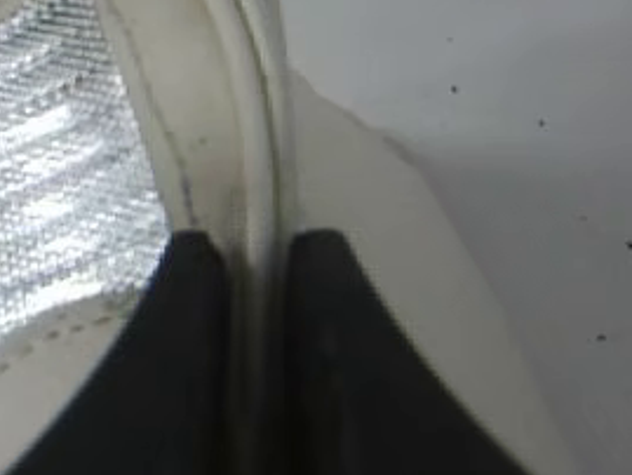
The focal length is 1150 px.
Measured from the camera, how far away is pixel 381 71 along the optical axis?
22.0cm

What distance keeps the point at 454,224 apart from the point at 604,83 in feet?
0.120

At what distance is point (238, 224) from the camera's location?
116 millimetres

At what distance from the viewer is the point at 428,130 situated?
0.215 m

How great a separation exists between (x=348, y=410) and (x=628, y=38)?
138 millimetres

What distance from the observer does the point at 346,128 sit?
21.7cm

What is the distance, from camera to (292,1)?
0.229 metres

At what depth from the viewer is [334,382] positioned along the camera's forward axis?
0.090m

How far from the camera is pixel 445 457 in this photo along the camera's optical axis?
0.081 meters

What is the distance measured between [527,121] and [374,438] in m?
0.134

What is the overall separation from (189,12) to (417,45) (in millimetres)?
103

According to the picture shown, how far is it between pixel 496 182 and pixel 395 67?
3.0 centimetres

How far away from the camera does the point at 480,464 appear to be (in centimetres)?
8.0

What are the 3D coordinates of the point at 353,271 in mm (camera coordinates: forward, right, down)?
(108, 3, 3)

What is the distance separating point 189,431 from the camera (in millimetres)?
84

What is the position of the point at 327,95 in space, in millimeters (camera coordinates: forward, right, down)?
(223, 2, -28)

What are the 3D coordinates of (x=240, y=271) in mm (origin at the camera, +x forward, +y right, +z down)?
(113, -7, 3)
